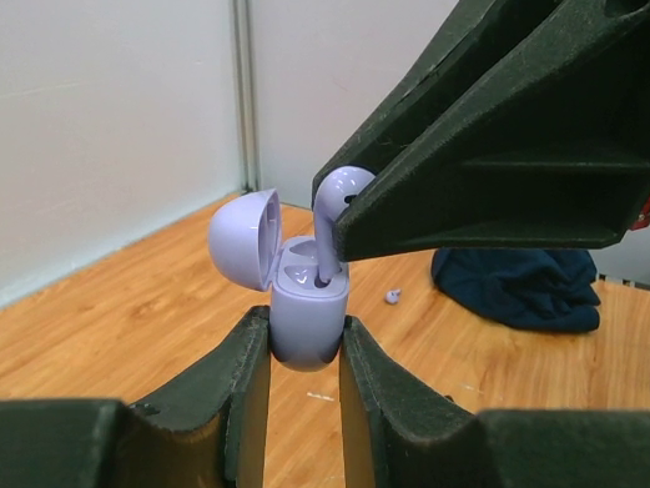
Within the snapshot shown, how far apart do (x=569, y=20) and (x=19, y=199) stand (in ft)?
2.19

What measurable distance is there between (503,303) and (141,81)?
0.60 metres

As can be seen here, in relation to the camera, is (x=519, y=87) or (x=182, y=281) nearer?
(x=519, y=87)

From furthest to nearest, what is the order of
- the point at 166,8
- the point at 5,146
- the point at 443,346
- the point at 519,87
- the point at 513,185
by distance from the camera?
the point at 166,8 → the point at 5,146 → the point at 443,346 → the point at 513,185 → the point at 519,87

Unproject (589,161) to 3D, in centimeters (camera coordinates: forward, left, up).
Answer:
(12.1, -6.4, 2.0)

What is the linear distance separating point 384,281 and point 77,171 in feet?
1.49

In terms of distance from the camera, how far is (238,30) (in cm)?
87.4

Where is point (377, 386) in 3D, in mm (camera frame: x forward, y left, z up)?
(88, -10, -26)

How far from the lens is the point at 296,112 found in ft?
2.97

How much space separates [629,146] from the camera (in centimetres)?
12.4

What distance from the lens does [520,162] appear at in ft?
0.39

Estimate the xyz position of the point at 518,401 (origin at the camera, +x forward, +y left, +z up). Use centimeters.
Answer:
(45.9, -18.2, -14.8)

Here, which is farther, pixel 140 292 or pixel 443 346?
pixel 140 292

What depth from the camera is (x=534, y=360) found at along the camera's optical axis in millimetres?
512

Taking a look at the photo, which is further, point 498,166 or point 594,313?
point 594,313

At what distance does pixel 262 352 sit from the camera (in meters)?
0.11

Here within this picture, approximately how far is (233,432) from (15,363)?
0.53 m

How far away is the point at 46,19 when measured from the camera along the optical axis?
0.59 m

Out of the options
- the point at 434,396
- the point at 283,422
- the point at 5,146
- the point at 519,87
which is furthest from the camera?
the point at 5,146

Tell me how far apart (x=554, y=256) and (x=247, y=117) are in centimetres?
60.9

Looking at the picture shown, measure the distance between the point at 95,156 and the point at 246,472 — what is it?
0.70m

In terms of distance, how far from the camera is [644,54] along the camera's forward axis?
11.5cm

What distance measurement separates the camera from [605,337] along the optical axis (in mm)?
547
